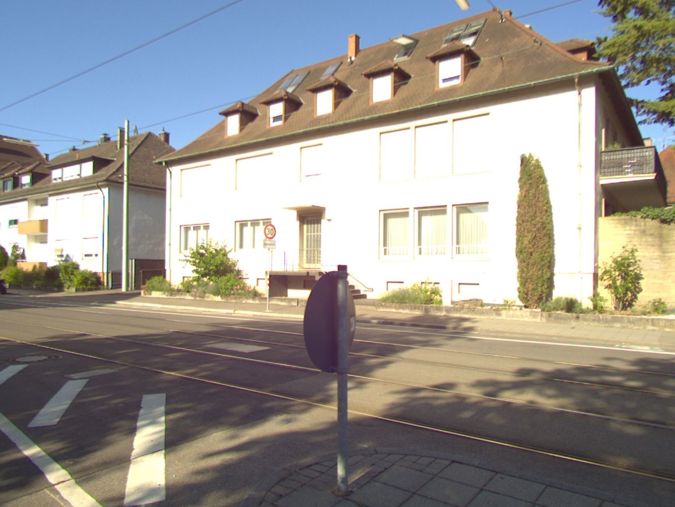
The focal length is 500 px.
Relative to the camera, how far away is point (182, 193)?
27.8 m

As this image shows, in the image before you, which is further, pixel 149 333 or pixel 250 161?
pixel 250 161

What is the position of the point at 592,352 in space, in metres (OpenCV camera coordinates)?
(4.82, 1.82, 9.58)

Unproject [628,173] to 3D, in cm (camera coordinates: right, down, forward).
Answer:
(936, -249, 1636)

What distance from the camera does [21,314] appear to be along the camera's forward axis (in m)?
14.7

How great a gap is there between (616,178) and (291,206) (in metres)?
12.3

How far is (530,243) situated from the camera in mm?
15868

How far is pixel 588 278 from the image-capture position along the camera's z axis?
1590 centimetres

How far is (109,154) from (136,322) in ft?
101

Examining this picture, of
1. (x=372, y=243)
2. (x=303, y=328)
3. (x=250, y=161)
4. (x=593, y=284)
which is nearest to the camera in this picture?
(x=303, y=328)

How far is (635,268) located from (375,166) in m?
9.86

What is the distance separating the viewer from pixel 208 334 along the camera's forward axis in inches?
417

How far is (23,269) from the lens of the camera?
3561 cm

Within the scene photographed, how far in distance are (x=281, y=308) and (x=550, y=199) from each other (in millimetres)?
10143

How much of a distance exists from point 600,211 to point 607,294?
8.61 ft

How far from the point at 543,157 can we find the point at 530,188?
4.66 ft

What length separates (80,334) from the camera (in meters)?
10.3

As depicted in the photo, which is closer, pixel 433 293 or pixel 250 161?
pixel 433 293

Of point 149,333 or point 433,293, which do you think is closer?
point 149,333

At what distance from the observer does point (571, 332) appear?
496 inches

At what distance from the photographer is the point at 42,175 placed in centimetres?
4131

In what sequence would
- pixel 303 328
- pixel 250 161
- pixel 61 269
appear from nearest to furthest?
pixel 303 328 → pixel 250 161 → pixel 61 269

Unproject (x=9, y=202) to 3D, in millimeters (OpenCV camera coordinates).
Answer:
(-27806, -4175, 41027)
